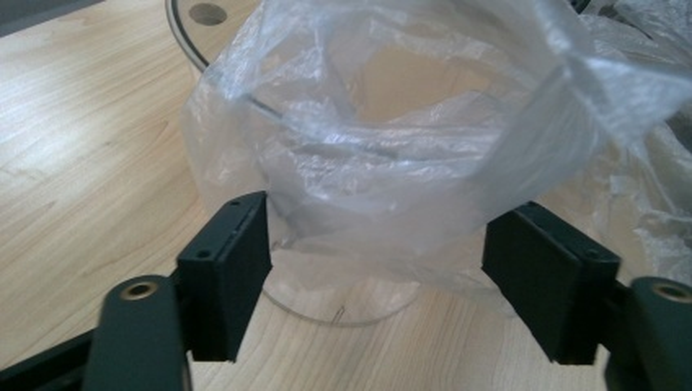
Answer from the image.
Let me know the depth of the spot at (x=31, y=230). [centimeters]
21.7cm.
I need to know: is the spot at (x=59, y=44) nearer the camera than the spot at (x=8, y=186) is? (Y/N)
N.
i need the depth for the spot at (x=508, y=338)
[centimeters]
22.8cm.
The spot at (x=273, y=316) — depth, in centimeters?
21.1cm.
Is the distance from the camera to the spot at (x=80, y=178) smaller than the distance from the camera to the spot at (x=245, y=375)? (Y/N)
N.
